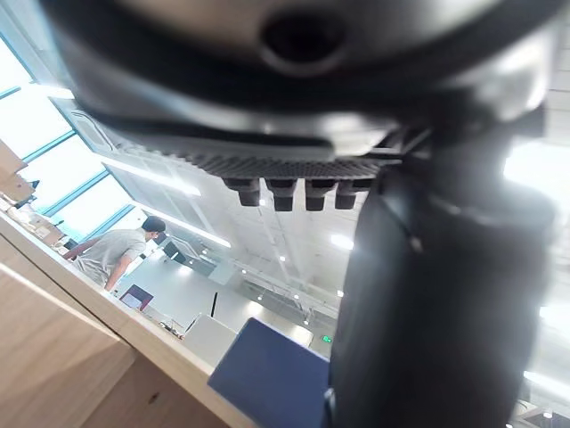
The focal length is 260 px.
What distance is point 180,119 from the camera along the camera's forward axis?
51 mm

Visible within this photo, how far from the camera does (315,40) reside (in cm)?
4.0

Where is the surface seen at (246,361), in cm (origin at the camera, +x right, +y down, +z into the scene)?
(-2.6, 7.0, 14.1)

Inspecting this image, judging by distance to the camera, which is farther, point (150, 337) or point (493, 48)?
point (150, 337)

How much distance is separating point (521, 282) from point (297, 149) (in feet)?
0.15

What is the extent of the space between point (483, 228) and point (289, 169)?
0.05 m

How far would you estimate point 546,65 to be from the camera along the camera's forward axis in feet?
0.12

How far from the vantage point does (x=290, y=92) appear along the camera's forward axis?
46 millimetres

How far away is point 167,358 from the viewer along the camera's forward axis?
0.23 metres

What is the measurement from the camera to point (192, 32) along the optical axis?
0.130 feet

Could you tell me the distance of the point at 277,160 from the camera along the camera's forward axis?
0.224 ft

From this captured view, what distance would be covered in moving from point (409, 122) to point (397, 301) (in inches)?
1.28

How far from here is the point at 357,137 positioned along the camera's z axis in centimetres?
5.4

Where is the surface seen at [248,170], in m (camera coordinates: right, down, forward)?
(-0.014, -0.017, 0.076)

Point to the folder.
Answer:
(276, 374)

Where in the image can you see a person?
(115, 254)

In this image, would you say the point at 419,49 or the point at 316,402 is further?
the point at 316,402

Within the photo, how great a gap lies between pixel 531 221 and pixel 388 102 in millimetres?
28

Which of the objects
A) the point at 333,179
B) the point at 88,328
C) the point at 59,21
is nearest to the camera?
the point at 59,21
